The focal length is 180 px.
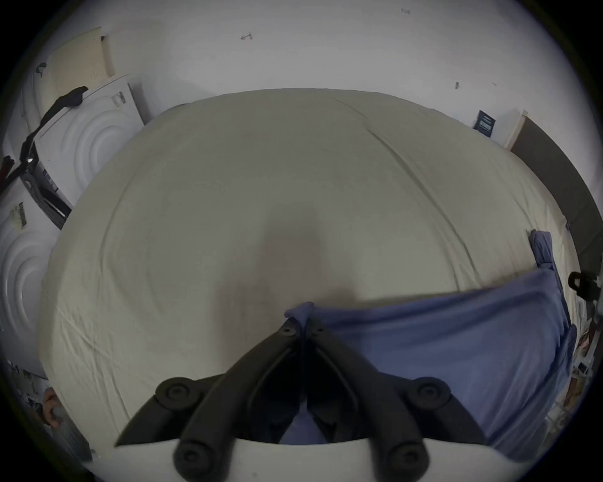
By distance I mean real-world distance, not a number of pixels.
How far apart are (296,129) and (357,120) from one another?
13.5 centimetres

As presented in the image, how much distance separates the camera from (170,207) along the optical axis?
177mm

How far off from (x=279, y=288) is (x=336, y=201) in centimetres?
10.0

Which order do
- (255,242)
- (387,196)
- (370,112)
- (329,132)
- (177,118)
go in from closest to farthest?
(255,242) < (387,196) < (329,132) < (370,112) < (177,118)

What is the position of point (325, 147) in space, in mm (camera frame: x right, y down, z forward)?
(33, -133, 228)

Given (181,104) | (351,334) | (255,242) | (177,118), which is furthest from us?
(181,104)

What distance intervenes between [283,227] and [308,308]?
74 mm

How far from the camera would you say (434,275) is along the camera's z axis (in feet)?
0.424

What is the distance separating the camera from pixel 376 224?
157mm

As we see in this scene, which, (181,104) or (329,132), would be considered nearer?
(329,132)

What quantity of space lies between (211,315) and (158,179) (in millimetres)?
240

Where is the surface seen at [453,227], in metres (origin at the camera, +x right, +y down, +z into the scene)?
(0.174, -0.017, 0.155)

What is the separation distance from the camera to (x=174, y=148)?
0.261 metres

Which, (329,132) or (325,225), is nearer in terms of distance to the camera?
(325,225)

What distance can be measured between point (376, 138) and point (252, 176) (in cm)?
21.4

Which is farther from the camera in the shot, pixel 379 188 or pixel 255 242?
pixel 379 188

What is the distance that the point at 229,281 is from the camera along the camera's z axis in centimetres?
13.2

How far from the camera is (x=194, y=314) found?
11.8cm

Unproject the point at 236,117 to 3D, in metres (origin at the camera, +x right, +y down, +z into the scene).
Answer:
(-0.143, -0.274, 0.317)

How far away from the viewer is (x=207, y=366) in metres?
0.098

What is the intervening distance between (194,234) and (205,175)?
0.095 m

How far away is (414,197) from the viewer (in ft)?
0.580

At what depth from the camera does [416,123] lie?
33.0 cm
